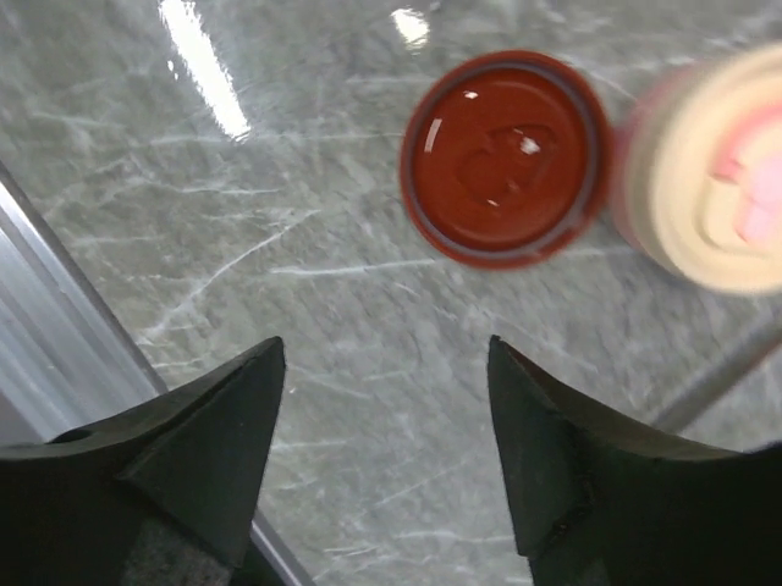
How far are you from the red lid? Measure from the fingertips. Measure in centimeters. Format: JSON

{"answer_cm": 16.6}

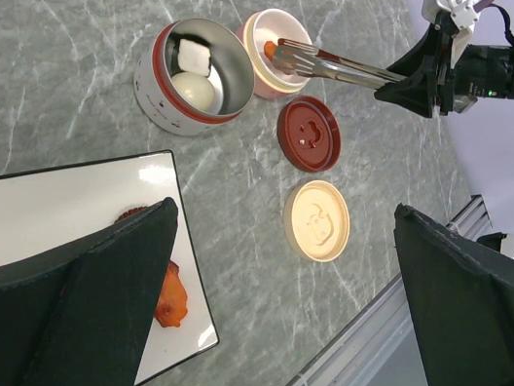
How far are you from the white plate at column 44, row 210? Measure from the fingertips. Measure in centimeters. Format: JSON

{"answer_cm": 28.5}

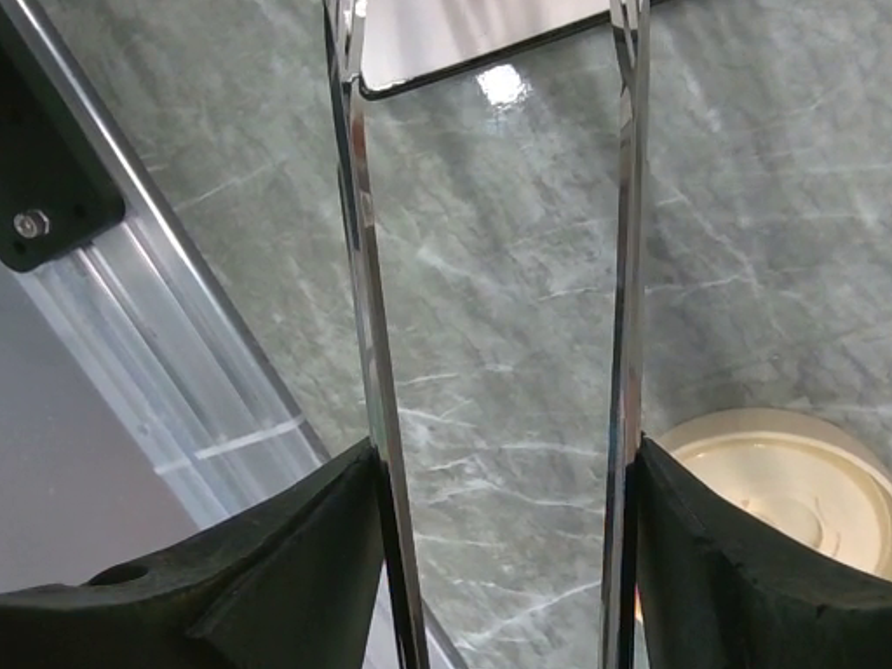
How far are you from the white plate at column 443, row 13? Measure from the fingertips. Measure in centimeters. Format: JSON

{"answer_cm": 13.9}

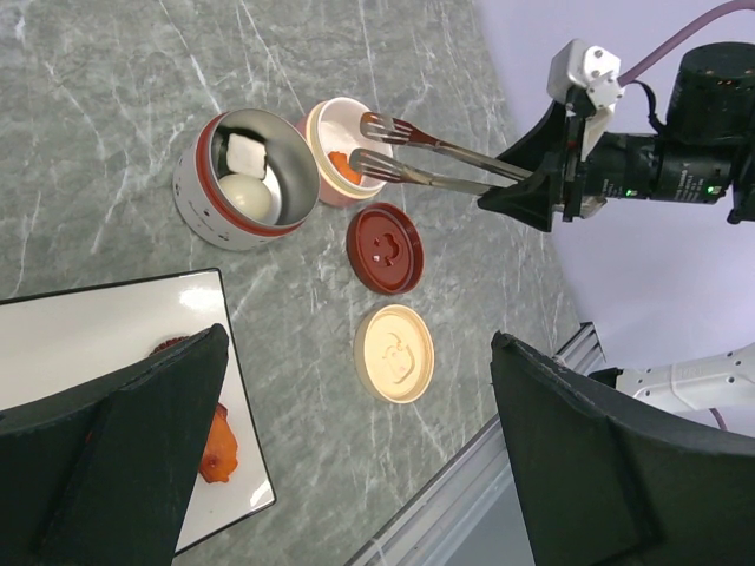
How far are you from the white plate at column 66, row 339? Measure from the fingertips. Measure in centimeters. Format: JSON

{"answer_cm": 28.5}

